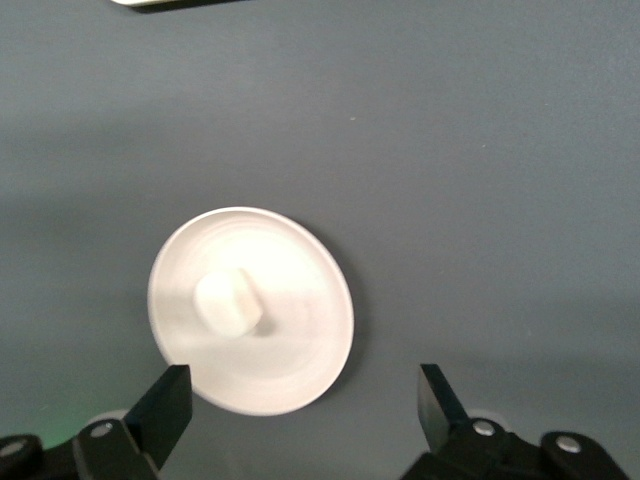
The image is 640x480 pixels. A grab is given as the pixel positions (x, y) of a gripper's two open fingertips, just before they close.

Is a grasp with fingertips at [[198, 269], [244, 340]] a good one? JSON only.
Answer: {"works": true}

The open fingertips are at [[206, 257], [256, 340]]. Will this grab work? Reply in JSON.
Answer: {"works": true}

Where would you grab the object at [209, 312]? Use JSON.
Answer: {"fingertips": [[209, 262], [256, 335]]}

